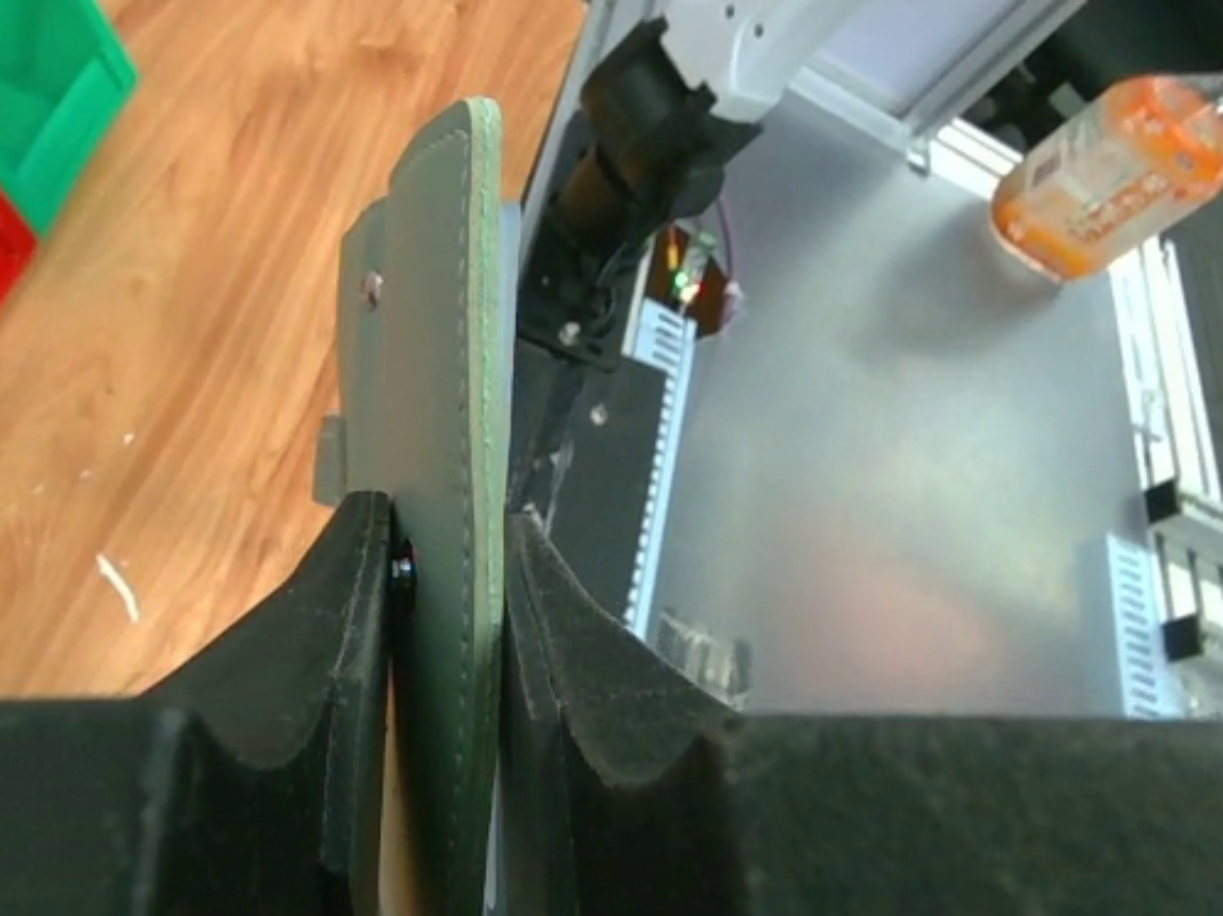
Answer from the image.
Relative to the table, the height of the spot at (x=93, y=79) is 1.7 inches.
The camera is 18.1 inches above the table.
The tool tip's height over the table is 13.0 inches.
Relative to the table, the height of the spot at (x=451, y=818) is 13.8 inches.
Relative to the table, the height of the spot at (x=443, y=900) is 13.7 inches.
